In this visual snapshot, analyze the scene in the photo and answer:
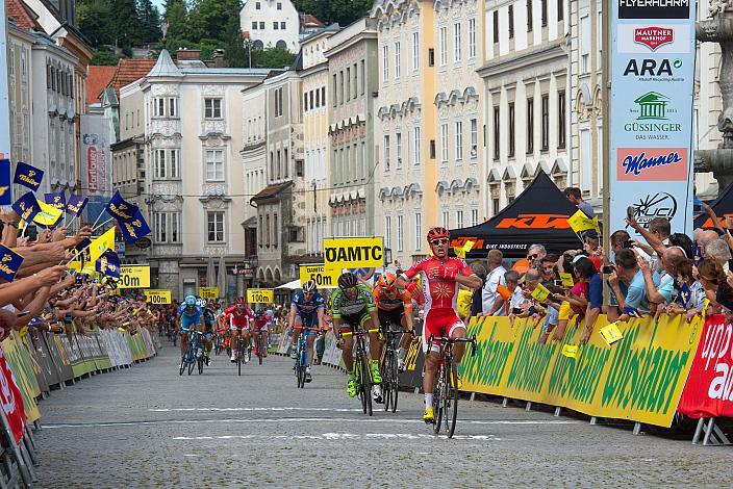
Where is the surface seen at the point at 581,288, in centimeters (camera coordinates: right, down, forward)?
(239, 49, 2156)

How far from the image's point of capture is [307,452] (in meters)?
16.2

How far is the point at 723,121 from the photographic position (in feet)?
89.1

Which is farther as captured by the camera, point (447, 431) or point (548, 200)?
point (548, 200)

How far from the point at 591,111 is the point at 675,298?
3779 centimetres

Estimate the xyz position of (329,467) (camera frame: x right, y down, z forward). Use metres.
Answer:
(-0.28, 1.70, 14.80)

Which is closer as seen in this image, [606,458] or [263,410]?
[606,458]

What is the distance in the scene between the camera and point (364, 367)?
22.8 meters

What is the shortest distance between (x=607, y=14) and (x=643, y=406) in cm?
615

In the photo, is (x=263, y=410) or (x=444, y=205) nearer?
(x=263, y=410)

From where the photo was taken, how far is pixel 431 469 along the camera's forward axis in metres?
14.7

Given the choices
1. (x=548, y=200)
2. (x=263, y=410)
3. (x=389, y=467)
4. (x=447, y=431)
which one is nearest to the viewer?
(x=389, y=467)

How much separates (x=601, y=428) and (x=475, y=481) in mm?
5938

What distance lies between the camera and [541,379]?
22.6m

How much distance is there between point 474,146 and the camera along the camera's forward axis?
70.8 m

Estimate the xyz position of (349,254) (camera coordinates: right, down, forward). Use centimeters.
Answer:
(-37, 22, 4228)

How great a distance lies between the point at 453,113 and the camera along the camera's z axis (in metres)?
73.7

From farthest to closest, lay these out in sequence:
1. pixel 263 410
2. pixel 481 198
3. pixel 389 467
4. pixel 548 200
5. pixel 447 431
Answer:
pixel 481 198
pixel 548 200
pixel 263 410
pixel 447 431
pixel 389 467

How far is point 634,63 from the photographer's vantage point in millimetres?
22000

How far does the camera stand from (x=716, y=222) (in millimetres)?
18562

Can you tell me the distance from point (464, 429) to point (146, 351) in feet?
147

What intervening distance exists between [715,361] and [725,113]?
10957mm

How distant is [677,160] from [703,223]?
703cm
